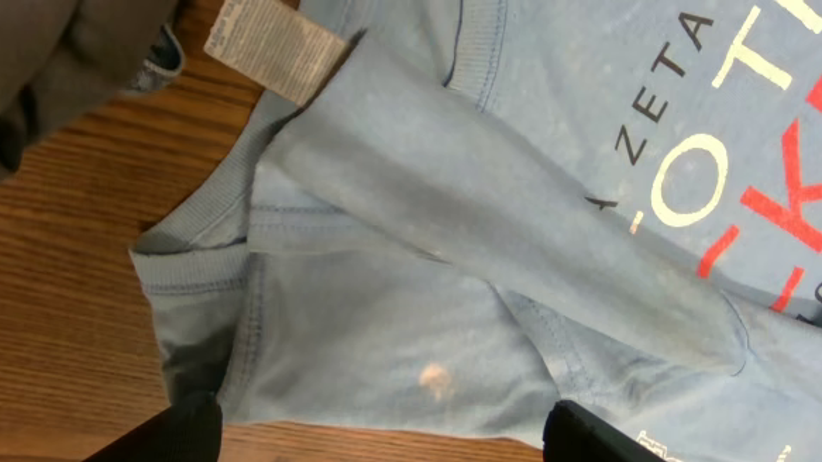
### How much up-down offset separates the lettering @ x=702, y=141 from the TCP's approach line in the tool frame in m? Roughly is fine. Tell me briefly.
Approximately 0.03 m up.

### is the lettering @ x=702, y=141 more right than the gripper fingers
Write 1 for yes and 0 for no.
1

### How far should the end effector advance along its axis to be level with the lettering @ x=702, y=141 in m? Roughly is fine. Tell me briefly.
0.12 m from the fingertips.

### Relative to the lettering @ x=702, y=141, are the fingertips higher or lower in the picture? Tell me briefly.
The fingertips are lower in the picture.

